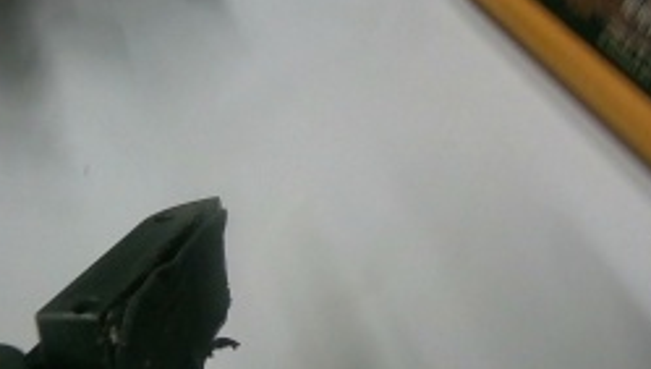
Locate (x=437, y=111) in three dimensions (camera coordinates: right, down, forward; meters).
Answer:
(0.044, -0.028, 0.219)

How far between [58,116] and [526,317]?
189 millimetres

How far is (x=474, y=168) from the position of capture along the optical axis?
0.200 m

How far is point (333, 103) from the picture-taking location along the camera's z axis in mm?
226

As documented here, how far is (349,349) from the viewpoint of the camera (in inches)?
6.40

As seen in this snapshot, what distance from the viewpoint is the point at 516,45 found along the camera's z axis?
0.241 metres

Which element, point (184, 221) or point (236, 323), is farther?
point (236, 323)

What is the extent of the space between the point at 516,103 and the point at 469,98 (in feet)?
0.061

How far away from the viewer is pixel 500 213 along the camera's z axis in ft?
0.614

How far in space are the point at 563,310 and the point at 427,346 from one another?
1.70 inches

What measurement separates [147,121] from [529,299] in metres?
0.155

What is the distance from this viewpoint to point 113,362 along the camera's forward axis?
6.6 cm

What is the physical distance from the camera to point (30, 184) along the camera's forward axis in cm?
21.1

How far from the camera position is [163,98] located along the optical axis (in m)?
0.235

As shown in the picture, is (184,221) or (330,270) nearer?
(184,221)

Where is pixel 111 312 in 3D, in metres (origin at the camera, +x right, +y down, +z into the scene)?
(-0.024, 0.015, 0.067)

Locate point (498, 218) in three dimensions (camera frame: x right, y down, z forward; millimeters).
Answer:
(58, 11, 186)

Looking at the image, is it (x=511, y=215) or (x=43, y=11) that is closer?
(x=511, y=215)

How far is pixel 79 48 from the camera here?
25.8 centimetres

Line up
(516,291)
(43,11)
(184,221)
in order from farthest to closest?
(43,11) → (516,291) → (184,221)

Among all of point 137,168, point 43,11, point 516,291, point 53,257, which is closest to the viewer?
point 516,291

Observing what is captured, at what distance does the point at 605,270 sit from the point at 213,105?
0.156m

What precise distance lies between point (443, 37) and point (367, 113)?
0.057 m
